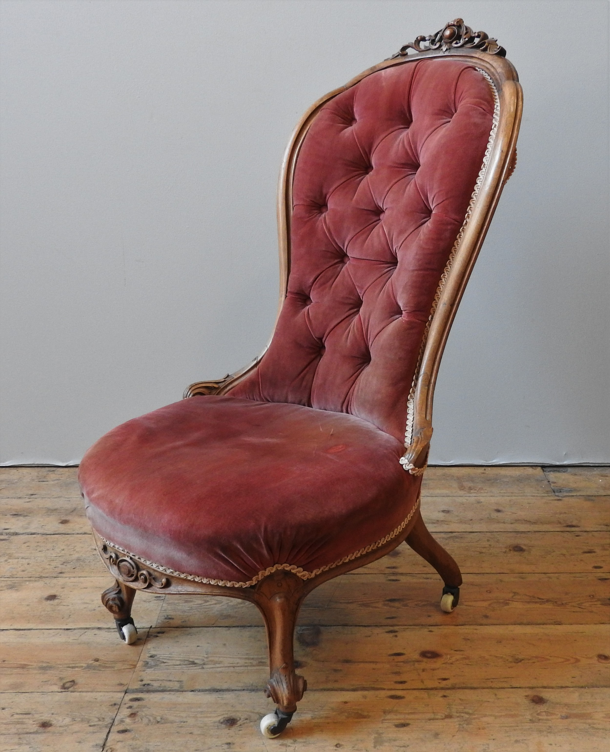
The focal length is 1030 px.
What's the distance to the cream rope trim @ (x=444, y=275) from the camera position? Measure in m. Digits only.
1.56
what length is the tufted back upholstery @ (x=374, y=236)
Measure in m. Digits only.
0.59
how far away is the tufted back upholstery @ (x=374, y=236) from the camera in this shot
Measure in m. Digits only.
1.68
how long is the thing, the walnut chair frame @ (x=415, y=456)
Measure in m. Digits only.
1.07
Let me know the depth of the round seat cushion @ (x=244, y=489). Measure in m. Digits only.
1.37
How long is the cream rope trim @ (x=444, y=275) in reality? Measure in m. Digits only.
0.59
